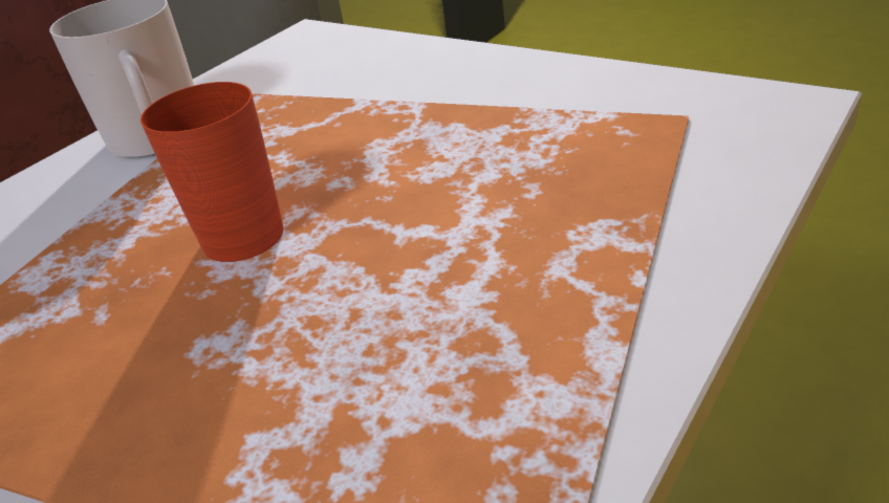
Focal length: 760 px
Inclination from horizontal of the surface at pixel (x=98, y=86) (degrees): 88
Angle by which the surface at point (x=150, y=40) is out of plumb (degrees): 1
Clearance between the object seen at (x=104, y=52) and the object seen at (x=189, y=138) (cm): 9.1
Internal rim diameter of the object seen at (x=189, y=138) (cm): 6.0
